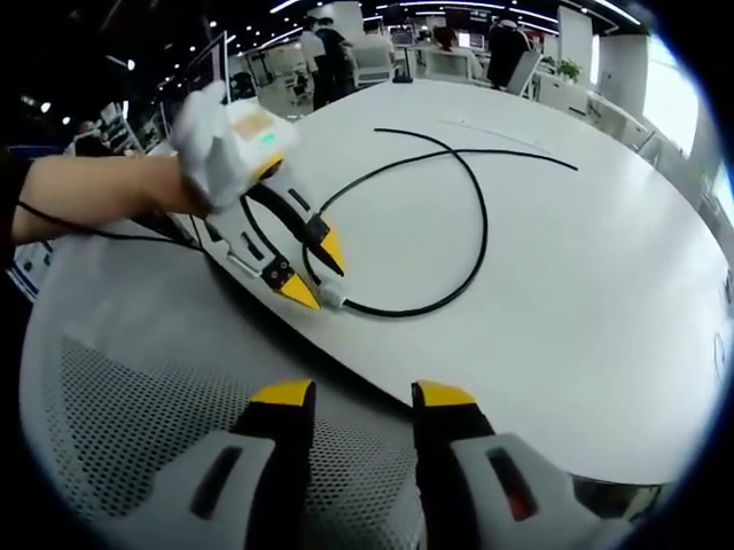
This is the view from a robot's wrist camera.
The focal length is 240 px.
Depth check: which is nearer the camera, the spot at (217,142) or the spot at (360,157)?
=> the spot at (217,142)
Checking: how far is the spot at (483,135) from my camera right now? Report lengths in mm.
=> 435mm
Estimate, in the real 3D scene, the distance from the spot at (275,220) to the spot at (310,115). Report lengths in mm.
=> 577mm
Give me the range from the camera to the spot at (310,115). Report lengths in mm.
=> 683mm
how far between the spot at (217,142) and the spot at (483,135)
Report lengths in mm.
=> 543mm
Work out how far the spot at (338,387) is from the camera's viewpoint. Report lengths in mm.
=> 211mm
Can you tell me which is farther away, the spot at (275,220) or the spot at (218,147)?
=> the spot at (275,220)
